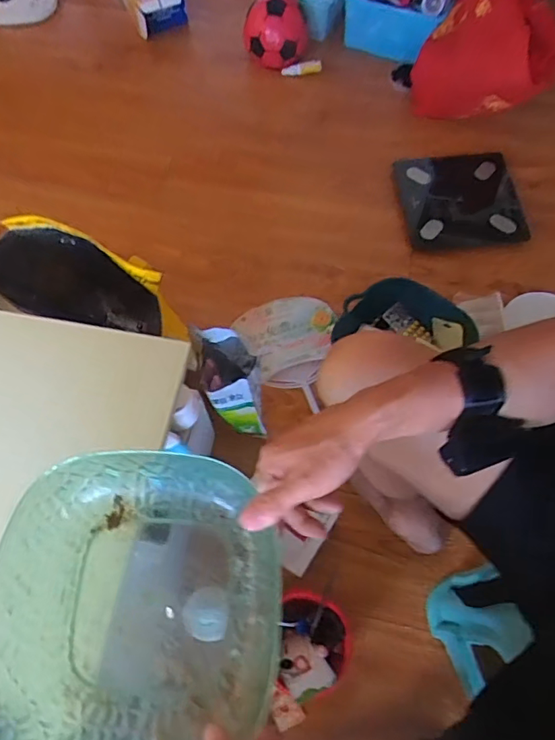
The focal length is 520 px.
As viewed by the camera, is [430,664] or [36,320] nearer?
[36,320]

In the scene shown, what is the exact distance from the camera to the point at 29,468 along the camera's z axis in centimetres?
60.2

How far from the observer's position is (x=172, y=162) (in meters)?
1.241

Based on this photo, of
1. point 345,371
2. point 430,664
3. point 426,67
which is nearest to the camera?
point 345,371

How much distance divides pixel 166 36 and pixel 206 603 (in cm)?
149.1

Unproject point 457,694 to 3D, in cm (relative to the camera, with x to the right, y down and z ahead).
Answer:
(28.1, 50.7, 81.4)

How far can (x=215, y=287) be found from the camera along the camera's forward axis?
1091 millimetres

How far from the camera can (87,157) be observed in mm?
1268

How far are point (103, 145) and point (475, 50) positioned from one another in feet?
2.996

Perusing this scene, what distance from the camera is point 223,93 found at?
1.326 m

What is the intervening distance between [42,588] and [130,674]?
10.8cm

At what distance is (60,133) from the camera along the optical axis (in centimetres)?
131.2

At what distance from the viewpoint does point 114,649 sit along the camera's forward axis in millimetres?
432

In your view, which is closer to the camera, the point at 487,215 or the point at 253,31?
the point at 487,215

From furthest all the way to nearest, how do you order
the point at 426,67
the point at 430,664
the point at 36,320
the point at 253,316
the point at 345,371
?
1. the point at 426,67
2. the point at 253,316
3. the point at 430,664
4. the point at 36,320
5. the point at 345,371

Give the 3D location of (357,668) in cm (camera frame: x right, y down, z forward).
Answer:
(12.6, 47.1, 81.7)

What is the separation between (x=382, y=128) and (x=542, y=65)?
1.595 ft

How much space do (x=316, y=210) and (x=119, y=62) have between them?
0.683 m

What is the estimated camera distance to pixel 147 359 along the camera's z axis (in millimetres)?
630

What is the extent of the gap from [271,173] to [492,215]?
50.7 cm

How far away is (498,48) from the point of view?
1287mm

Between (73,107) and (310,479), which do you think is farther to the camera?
(73,107)

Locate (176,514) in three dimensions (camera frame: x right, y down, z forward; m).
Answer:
(-0.094, 0.134, 0.476)
